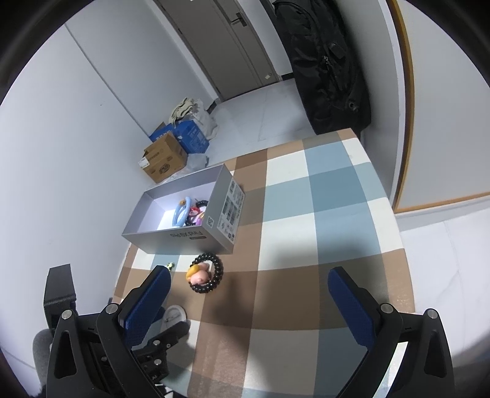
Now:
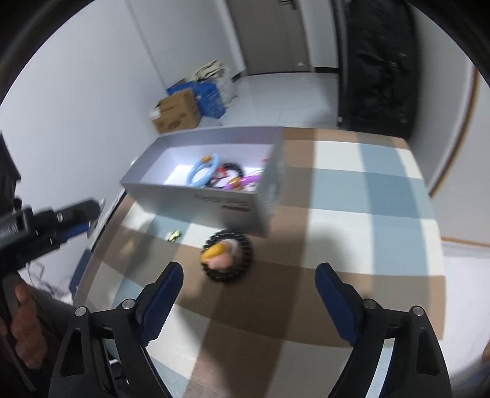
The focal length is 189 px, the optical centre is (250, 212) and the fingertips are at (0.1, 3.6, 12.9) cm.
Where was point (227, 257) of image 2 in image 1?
[203, 274]
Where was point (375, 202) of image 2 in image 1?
[320, 200]
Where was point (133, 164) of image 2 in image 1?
[129, 219]
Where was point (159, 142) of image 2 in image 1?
[144, 196]
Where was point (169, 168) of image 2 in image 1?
[159, 215]
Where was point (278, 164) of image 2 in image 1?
[228, 194]
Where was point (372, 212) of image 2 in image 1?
[316, 210]
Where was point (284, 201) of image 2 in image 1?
[243, 221]
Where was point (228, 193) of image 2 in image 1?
[188, 228]
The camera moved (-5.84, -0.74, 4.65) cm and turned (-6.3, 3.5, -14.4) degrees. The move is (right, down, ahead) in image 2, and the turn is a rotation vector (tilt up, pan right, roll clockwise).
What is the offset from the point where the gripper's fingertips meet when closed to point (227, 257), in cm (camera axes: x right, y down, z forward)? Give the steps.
In image 1: (203, 274)
Lens distortion: too large to triangulate
Depth ~ 15.1 cm
Right of the camera = (x - centre x) * depth / focal length = (227 - 250) * 15.1 / 189 = -1.8 cm
Down from the camera = (y - centre y) * depth / focal length = (257 - 212) * 15.1 / 189 = 3.6 cm
From the fingertips = (right, down, depth) - fingertips = (-1.8, 3.6, 15.1) - (0.1, 3.6, 12.9) = (-1.9, 0.0, 2.2) cm
Between the fingers? no
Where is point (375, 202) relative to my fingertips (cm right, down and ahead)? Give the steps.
In image 1: (320, 200)
Lens distortion: too large to triangulate
Depth ~ 16.5 cm
Right of the camera ~ 13.0 cm
Down from the camera ~ -1.0 cm
From the fingertips = (right, down, depth) - fingertips = (13.0, -1.0, 16.5) - (0.1, 3.6, 12.9) = (12.9, -4.6, 3.6) cm
Between the fingers? no
